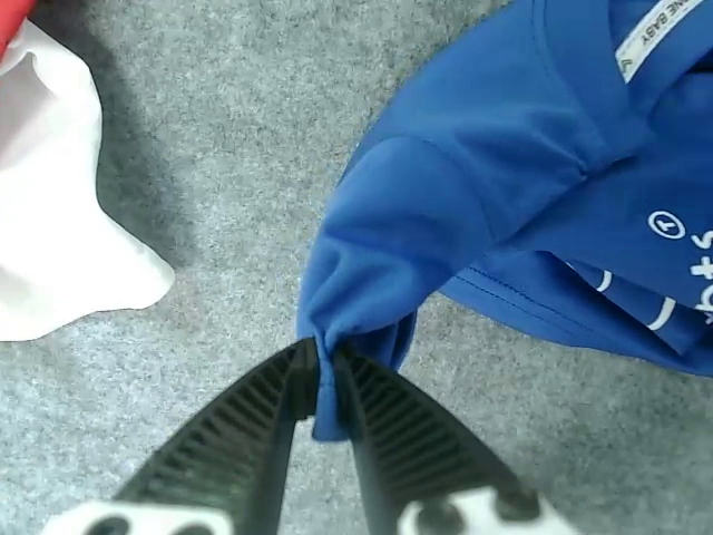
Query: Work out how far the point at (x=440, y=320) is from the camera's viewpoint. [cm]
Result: 23.2 centimeters
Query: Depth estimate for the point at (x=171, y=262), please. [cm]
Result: 23.2 centimeters
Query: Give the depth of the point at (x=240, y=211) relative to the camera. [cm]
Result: 22.5 centimeters
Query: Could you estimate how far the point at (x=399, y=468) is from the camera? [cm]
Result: 8.7 centimeters
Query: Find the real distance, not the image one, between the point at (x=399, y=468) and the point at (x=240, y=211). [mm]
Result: 161 millimeters
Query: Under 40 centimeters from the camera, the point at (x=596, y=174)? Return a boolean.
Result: true
